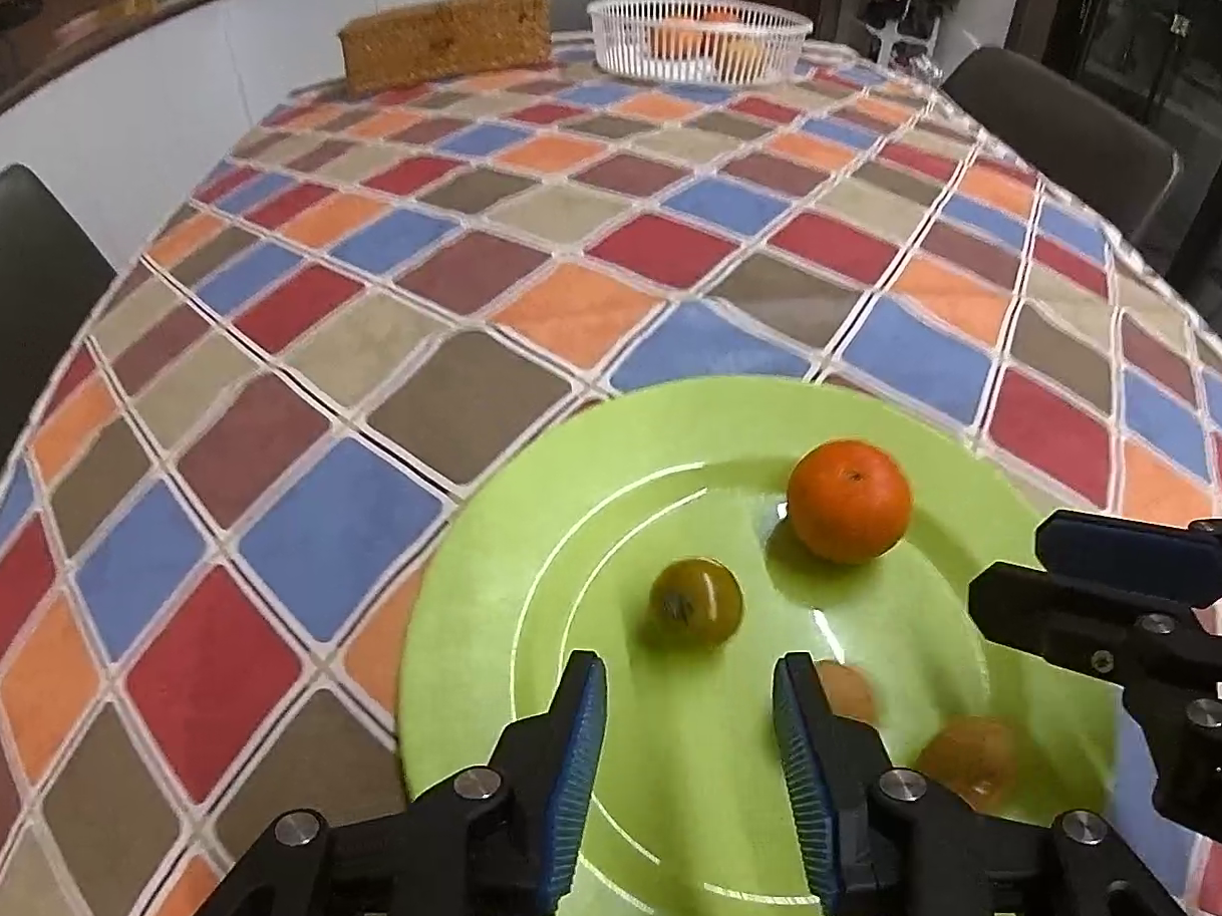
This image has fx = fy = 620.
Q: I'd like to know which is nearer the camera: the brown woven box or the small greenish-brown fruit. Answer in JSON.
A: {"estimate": "small greenish-brown fruit"}
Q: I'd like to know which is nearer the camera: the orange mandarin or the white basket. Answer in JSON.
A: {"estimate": "orange mandarin"}
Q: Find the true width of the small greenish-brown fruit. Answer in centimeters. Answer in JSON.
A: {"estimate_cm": 2.6}
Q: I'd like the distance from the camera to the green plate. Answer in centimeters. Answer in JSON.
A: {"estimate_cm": 16.0}
